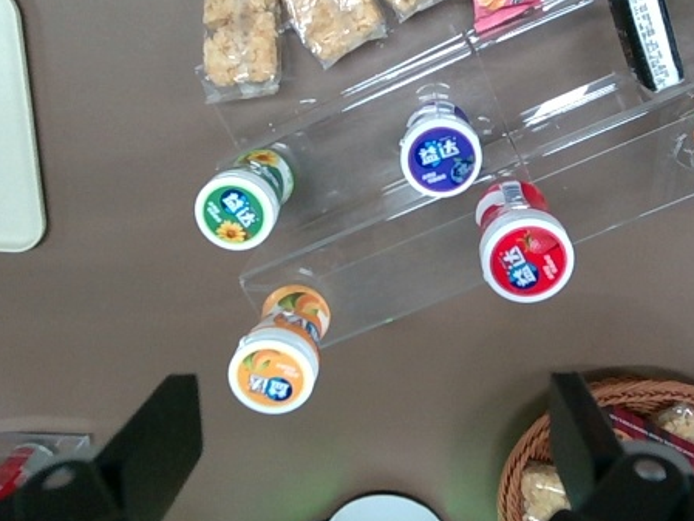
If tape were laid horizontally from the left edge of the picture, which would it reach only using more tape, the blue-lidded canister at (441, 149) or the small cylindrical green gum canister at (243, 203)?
the blue-lidded canister
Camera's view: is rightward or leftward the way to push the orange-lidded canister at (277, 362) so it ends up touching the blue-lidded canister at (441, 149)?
rightward
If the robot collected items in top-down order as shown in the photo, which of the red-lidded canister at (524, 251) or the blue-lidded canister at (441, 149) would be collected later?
the red-lidded canister
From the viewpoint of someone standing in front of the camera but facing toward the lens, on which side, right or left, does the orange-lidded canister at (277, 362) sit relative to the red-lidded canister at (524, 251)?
right
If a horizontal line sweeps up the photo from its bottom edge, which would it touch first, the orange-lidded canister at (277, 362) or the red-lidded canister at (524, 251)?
the orange-lidded canister
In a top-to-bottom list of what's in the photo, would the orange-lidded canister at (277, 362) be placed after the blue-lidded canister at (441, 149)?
yes
